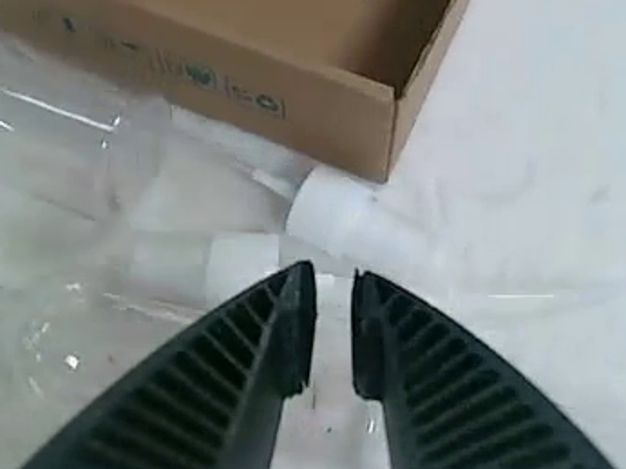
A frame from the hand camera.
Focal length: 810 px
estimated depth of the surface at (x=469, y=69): 12 inches
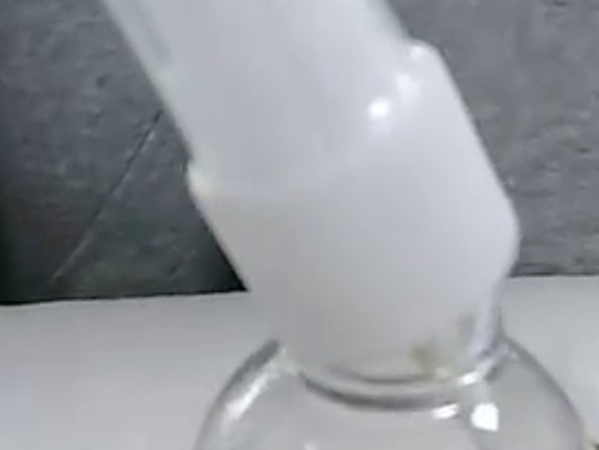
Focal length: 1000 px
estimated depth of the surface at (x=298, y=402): 4 inches
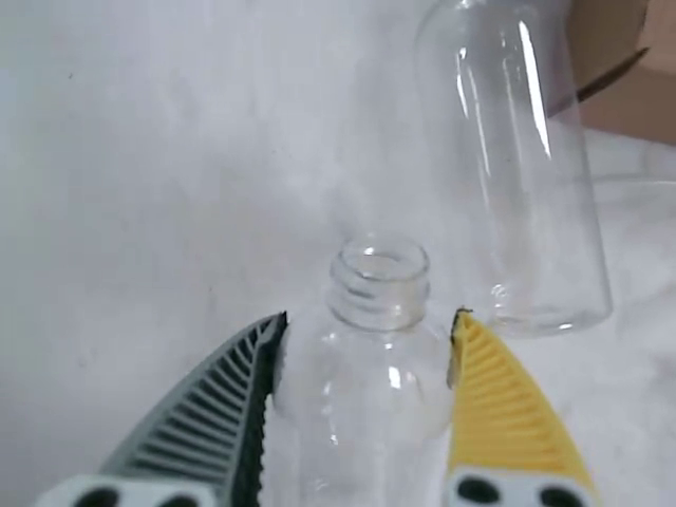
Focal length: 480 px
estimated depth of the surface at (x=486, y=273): 6 inches
